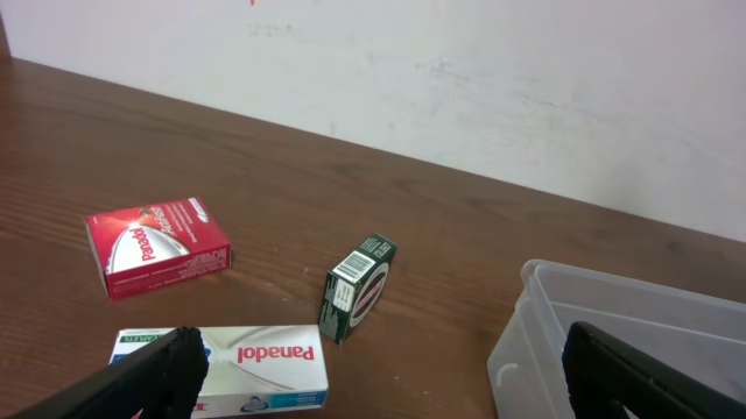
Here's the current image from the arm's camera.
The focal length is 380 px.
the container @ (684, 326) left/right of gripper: Right
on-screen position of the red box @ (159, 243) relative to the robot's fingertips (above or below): Above
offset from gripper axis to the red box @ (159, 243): Left by 16.6 centimetres, then down by 7.8 centimetres
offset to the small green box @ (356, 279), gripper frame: Left by 1.3 centimetres, then down by 8.5 centimetres, then forward by 14.2 centimetres
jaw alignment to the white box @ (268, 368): Left by 6.5 centimetres, then down by 11.5 centimetres
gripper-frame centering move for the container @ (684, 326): Right by 23.4 centimetres, then down by 13.2 centimetres
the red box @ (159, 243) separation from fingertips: 25.5 centimetres
